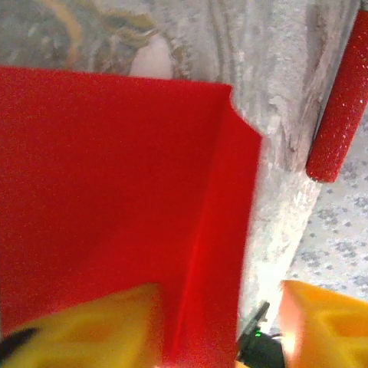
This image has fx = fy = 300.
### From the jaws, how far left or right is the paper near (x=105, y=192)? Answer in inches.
1.3 in left or so.

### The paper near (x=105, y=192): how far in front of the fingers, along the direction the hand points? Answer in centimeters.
Around 1.0 cm to go.

